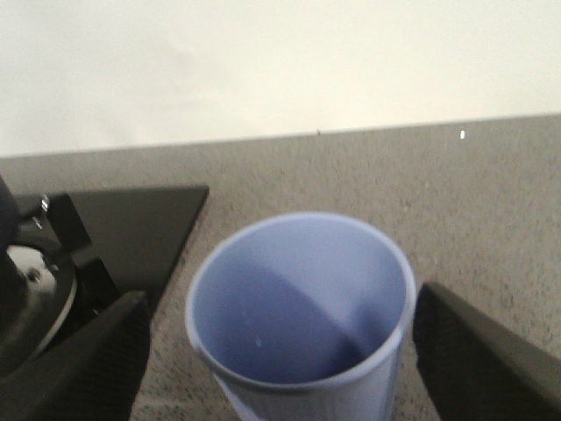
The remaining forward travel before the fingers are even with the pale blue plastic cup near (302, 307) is 75 mm.
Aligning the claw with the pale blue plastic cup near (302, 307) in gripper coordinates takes 9 mm right and 48 mm down.
